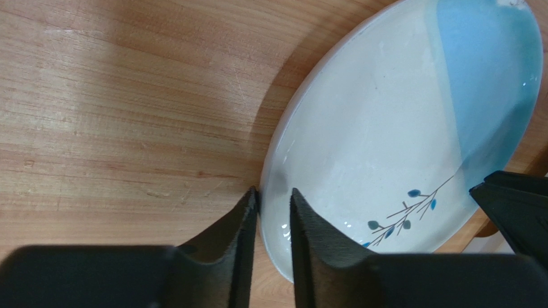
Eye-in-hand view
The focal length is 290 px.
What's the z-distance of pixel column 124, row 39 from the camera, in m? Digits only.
0.101
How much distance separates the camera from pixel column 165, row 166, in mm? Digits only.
129
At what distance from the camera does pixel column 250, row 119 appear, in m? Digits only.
0.135
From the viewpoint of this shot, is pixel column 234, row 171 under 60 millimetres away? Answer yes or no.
No
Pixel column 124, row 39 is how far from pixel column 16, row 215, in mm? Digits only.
82
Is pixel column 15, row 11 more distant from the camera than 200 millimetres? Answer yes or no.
No
